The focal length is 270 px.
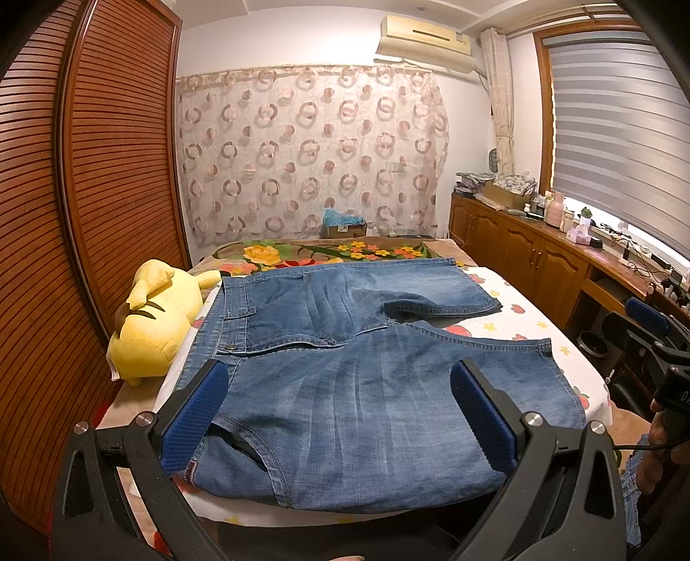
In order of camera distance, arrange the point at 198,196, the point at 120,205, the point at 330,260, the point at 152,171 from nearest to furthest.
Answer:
the point at 120,205
the point at 152,171
the point at 330,260
the point at 198,196

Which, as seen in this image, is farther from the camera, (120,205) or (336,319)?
(120,205)

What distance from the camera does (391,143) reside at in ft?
6.135

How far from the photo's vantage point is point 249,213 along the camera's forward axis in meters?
2.023

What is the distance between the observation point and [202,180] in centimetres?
183.7

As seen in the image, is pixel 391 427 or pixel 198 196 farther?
pixel 198 196

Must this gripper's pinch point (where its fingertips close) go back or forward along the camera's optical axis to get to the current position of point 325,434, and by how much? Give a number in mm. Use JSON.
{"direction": "forward", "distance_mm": 100}

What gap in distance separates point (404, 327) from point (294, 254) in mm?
1066

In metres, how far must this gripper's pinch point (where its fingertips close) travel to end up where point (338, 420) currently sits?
0.149

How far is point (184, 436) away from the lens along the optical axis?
2.60 inches

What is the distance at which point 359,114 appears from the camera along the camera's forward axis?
174.5cm

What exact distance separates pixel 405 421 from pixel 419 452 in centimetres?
4.1

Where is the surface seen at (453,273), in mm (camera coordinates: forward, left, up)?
(571, -265, 41)

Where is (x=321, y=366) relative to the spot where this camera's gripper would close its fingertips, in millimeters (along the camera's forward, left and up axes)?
(171, 18, -52)

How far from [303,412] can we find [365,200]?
2.041 m

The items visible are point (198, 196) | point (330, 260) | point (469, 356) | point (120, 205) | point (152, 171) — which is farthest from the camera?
point (198, 196)

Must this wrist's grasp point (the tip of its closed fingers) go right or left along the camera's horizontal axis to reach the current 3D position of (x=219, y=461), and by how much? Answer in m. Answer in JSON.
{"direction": "left", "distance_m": 0.105}

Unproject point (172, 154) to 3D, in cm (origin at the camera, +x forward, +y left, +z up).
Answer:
(96.4, 77.6, 64.3)

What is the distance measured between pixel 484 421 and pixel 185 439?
98mm

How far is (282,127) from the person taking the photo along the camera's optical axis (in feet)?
5.700

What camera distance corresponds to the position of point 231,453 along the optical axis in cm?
19.5

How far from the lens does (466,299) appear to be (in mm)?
466

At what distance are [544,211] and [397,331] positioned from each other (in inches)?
70.37

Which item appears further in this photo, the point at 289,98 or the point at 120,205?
the point at 289,98

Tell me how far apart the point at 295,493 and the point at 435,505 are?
0.395 feet

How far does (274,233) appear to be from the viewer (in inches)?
83.71

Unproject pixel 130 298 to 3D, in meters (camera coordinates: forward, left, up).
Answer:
(0.502, 0.498, -0.018)
